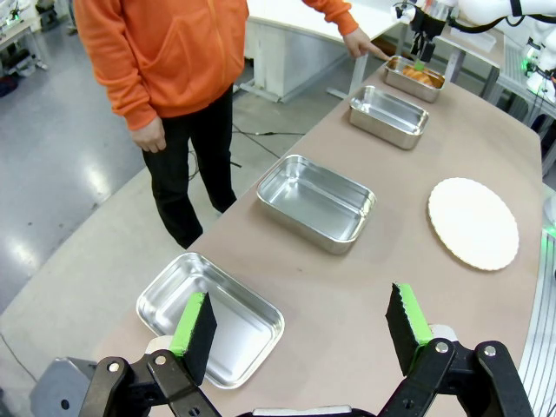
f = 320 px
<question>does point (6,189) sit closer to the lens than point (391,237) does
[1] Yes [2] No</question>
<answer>2</answer>
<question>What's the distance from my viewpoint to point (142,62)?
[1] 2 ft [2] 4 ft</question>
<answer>1</answer>
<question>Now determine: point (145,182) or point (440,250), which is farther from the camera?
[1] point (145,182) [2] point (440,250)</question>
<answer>1</answer>
